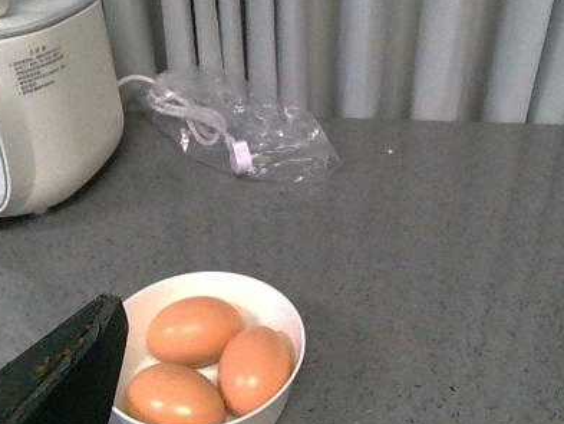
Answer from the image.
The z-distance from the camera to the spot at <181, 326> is 35 cm.
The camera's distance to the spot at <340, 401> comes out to 35 cm.
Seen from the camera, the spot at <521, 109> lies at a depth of 69 cm.
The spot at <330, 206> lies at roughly 53 cm from the camera.
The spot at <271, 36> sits 66 cm from the camera.
